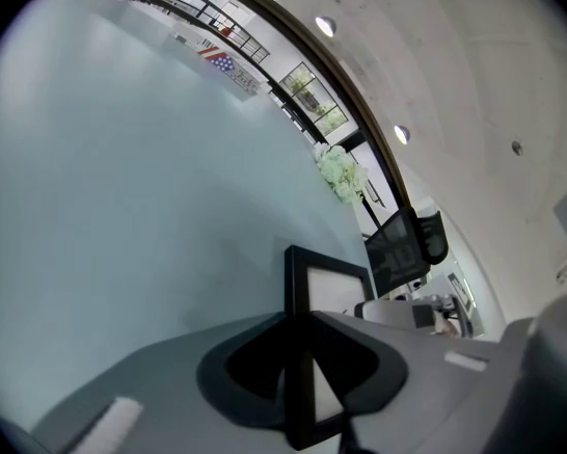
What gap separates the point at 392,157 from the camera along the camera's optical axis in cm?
60.3

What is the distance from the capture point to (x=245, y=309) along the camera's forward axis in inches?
3.44

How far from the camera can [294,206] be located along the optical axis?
0.656 ft

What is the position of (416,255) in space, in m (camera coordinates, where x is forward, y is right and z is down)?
(0.741, 0.792, 0.160)

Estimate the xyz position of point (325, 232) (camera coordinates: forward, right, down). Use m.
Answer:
(0.240, 0.066, 0.008)

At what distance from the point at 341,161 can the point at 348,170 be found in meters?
0.032

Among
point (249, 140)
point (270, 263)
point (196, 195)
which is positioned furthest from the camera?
point (249, 140)

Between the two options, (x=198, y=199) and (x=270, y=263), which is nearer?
(x=198, y=199)

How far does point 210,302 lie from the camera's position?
74mm

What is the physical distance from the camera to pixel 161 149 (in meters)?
0.090

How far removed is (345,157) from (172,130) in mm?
392

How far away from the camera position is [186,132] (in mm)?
114

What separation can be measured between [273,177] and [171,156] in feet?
0.392

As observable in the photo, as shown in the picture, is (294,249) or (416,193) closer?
(294,249)

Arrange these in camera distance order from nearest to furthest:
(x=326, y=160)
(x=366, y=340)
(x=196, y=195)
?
(x=366, y=340)
(x=196, y=195)
(x=326, y=160)

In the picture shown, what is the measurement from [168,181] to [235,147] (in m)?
0.095

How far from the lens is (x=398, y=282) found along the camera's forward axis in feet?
2.649

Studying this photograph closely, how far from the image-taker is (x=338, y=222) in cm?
31.9

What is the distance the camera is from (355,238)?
0.389m

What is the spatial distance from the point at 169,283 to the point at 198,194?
0.061 m

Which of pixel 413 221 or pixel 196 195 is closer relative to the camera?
pixel 196 195

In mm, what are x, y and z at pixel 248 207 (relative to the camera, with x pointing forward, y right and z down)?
(133, -30, -17)

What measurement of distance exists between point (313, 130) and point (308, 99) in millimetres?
5752
